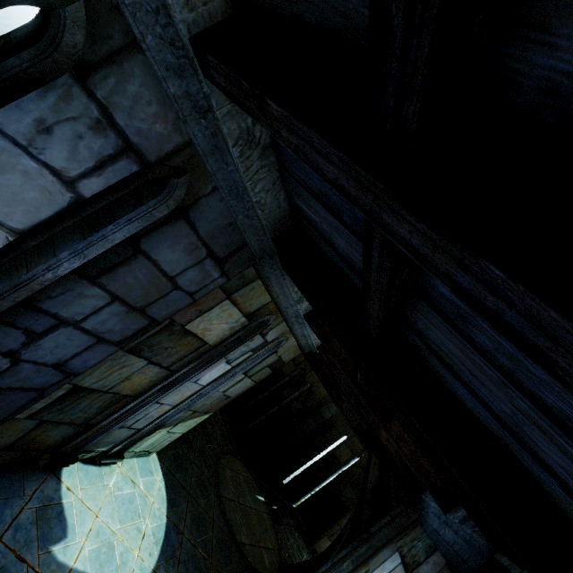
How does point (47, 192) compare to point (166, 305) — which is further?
point (166, 305)

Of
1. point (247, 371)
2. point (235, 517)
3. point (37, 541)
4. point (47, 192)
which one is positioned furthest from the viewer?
point (235, 517)

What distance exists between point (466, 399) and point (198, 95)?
8.10 feet

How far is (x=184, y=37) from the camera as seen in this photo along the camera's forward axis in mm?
1477

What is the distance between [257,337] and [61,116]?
11.9ft

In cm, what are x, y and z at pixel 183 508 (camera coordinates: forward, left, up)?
(593, 214, -459)

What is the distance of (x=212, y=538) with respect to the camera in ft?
20.4

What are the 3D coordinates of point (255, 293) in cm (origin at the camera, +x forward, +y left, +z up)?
(376, 40, -9)

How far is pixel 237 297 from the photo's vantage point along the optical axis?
362cm

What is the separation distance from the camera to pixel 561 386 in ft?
1.89

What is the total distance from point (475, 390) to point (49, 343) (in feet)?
10.9

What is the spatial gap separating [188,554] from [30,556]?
3.06 m

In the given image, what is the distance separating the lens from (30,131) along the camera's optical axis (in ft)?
5.03

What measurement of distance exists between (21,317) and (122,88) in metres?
1.90

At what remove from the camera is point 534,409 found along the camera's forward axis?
3.97ft

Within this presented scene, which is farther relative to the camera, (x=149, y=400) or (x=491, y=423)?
(x=149, y=400)

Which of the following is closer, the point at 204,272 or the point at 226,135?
the point at 226,135

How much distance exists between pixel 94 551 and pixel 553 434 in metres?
5.40

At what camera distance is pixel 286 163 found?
6.93ft

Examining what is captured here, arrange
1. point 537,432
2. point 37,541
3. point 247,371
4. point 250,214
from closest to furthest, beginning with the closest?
1. point 537,432
2. point 250,214
3. point 37,541
4. point 247,371

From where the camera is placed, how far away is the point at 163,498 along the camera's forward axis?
5586 millimetres

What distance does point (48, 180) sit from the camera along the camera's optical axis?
173cm

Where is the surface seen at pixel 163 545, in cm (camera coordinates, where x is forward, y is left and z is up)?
(491, 211, -445)
